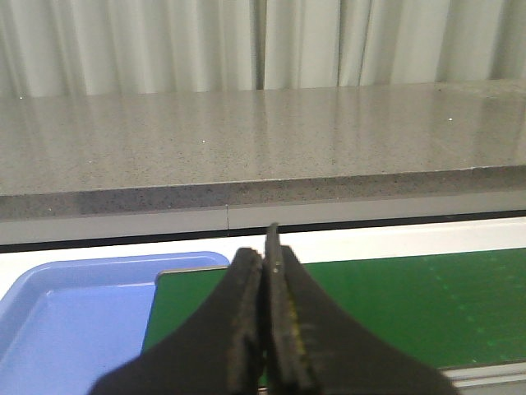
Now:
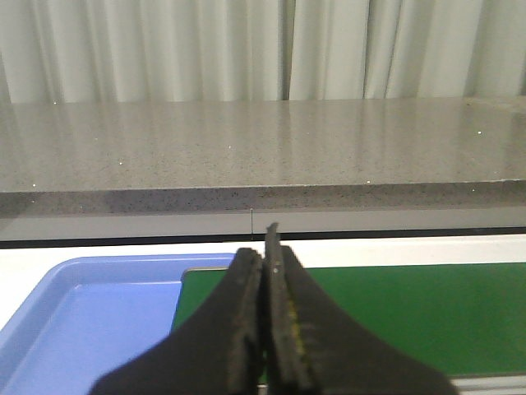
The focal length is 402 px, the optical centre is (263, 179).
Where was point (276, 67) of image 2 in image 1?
[249, 57]
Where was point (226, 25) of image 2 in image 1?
[196, 14]
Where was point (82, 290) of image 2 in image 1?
[54, 296]
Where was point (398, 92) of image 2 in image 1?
[371, 79]
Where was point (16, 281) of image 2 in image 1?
out of view
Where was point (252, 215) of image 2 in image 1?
[227, 211]
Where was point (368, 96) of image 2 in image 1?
[342, 84]
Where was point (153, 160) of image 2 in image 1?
[124, 157]
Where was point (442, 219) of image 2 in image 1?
[414, 207]
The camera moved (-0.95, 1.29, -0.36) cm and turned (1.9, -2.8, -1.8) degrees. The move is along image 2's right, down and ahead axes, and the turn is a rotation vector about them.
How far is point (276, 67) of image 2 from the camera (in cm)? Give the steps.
Match in image 1: (249, 57)
Lens distortion: small
With the camera's turn undone = (249, 57) rotated by (-1.9, 2.8, 1.8) degrees = (272, 71)
Parallax in x = 272 - 276 = -4 px, too small to triangulate
Depth ~ 119.9 cm
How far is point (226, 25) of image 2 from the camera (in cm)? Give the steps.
Match in image 1: (196, 14)
Lens distortion: small
With the camera's turn undone = (196, 14) rotated by (-1.9, 2.8, 1.8) degrees = (222, 29)
Parallax in x = 222 - 226 = -4 px, too small to triangulate
Depth ~ 113.8 cm
